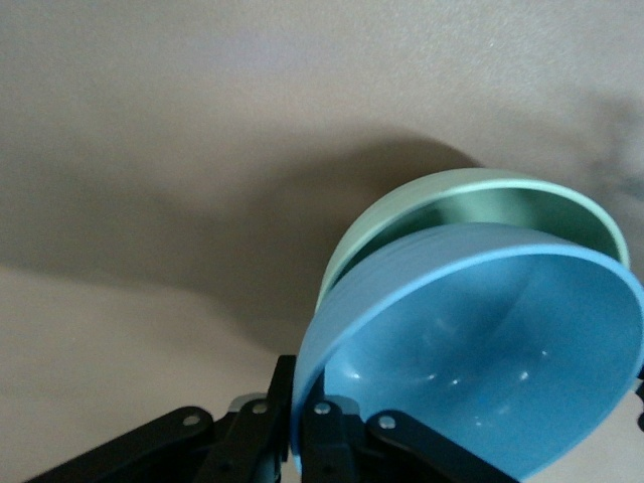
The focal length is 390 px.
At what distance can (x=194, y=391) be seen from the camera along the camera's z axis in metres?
0.248

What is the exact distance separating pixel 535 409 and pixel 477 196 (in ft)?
0.336

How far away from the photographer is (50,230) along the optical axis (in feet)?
0.593

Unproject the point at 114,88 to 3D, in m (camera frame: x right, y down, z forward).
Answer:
(-0.083, -0.062, 0.153)

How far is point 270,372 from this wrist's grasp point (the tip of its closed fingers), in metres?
0.088

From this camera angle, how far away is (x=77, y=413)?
0.808 feet

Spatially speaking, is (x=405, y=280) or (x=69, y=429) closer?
(x=405, y=280)

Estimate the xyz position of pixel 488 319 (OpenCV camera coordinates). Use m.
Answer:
(0.080, 0.036, 0.191)

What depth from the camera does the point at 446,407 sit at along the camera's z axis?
0.194 metres

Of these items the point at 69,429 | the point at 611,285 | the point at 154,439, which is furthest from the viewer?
the point at 69,429

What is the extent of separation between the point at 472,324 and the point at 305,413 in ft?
0.359

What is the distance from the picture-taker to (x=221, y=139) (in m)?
0.168

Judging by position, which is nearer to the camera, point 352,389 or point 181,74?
point 181,74

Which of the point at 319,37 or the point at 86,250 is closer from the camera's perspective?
the point at 319,37

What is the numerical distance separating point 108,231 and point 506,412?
0.686 ft

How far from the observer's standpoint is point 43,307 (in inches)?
7.95

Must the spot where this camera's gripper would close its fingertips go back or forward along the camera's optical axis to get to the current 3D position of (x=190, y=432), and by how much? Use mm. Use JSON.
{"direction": "back", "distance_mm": 58}

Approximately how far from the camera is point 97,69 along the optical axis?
149 millimetres

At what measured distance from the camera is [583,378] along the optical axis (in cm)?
16.8

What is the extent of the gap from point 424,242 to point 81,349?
0.663ft

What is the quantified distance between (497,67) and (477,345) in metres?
0.130

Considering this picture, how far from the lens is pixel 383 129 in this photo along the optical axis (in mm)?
174

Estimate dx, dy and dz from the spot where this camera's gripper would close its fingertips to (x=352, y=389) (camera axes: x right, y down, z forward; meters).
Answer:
(0.023, 0.006, 0.019)

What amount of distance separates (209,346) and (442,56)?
0.635 ft

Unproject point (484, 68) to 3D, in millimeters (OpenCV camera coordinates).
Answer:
(68, -75, 165)

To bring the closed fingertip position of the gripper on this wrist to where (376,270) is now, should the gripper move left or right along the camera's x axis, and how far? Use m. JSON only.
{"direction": "right", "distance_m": 0.028}

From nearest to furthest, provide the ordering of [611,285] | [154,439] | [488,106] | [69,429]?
1. [154,439]
2. [611,285]
3. [488,106]
4. [69,429]
